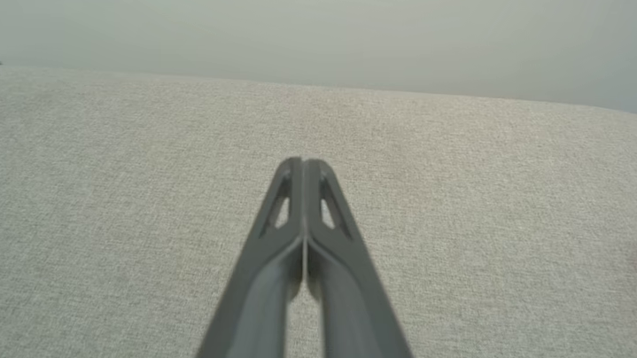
What's the 3D distance the surface at (602, 233) to the surface at (426, 263) (cm)? Digits only. 13.9
What's the 3D distance the surface at (582, 216) to the surface at (559, 215) (cm)? Digits only. 1.8
What's the 3D distance the surface at (321, 97) to the surface at (510, 268) (cm)? Digits only. 25.9
